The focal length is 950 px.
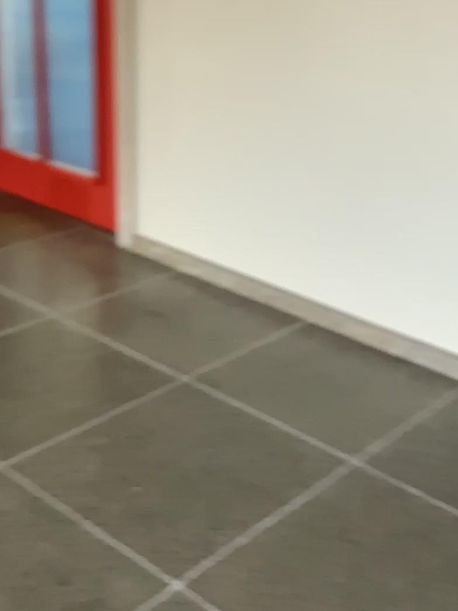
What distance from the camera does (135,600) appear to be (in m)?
2.12

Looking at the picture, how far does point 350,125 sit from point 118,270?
3.91ft

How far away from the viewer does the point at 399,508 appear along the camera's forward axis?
245cm

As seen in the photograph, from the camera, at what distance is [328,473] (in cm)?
259

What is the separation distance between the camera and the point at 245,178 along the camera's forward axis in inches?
141

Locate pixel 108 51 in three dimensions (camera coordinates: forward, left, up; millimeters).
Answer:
(3833, 490, 1038)

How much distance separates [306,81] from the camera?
3.25 meters

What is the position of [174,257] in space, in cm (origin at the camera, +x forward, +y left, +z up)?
(395, 23, 20)

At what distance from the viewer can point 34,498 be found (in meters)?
2.44

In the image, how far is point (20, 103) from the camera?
14.9 ft

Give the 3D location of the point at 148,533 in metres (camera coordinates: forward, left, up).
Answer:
(2.33, 0.19, -0.55)

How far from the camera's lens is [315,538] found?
7.64 feet

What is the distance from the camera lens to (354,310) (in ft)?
11.1

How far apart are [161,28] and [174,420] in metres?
1.66
